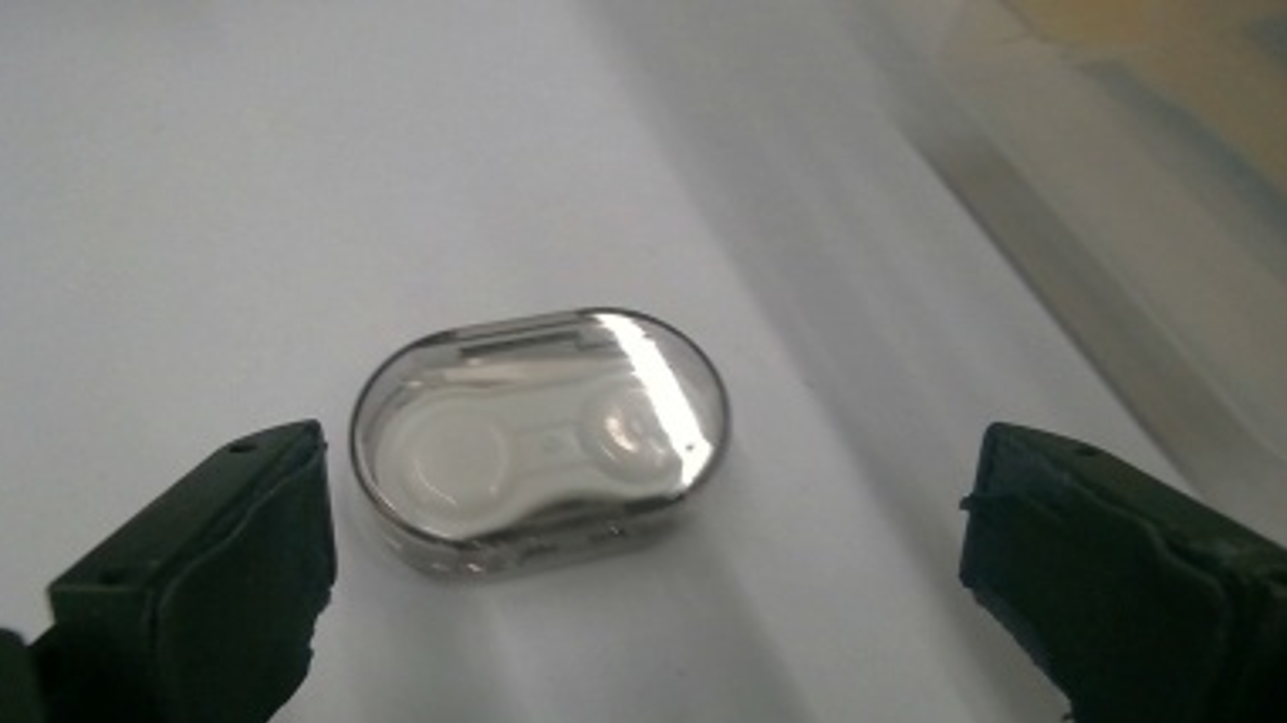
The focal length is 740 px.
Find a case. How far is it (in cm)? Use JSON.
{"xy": [542, 440], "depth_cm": 13.6}
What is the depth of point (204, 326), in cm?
14.2
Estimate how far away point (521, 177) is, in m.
0.17
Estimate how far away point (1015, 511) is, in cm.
8.2
